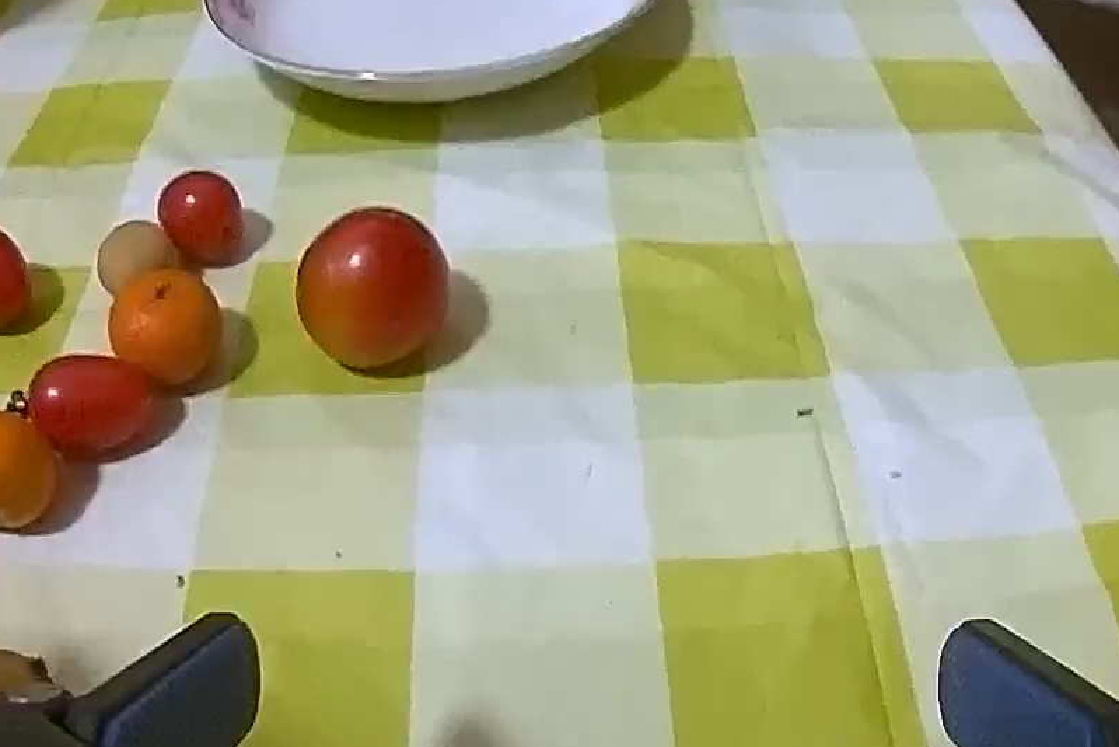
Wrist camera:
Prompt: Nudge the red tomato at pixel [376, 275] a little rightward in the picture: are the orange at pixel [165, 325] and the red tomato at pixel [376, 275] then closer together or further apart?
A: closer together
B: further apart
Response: B

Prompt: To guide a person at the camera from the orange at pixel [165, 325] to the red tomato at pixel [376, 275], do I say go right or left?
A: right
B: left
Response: A

